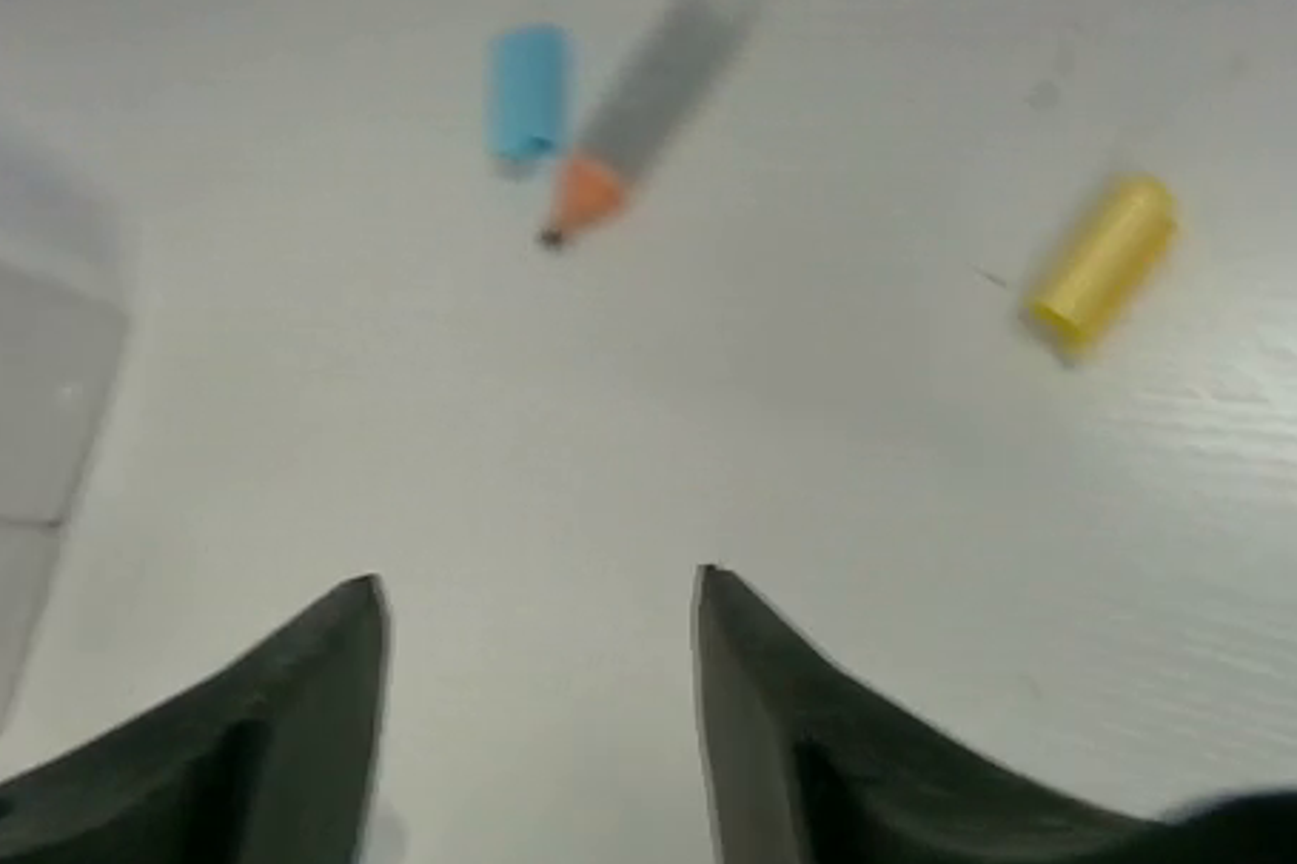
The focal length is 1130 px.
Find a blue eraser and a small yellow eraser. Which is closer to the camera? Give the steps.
Blue eraser: at (531, 72), depth ≈ 35.8 cm
Small yellow eraser: at (1127, 232), depth ≈ 26.6 cm
Compare the depths: 26.6 < 35.8
Answer: small yellow eraser
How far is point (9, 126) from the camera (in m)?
0.491
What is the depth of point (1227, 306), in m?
0.270
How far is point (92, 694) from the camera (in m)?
0.427
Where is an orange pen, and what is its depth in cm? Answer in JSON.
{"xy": [708, 18], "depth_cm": 34.0}
